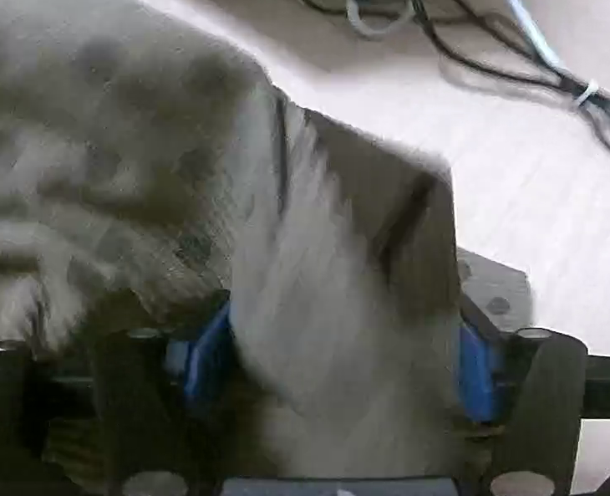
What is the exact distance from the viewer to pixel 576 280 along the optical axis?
31.8 cm

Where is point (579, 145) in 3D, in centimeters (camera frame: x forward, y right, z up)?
(39.1, 18.7, 6.6)

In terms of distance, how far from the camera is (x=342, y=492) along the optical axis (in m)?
0.060

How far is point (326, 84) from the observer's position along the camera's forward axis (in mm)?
387

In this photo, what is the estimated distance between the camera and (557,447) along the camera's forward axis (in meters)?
0.064

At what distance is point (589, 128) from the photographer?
398mm

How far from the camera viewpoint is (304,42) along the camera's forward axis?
0.412 m

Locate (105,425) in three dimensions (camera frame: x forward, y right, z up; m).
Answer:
(0.073, -0.025, -0.023)

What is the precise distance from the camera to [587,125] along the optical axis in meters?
0.399

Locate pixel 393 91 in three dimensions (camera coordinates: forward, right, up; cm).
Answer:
(39.5, 5.8, 10.2)

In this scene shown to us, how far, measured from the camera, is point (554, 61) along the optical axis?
405 mm

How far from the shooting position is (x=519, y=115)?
1.313 feet
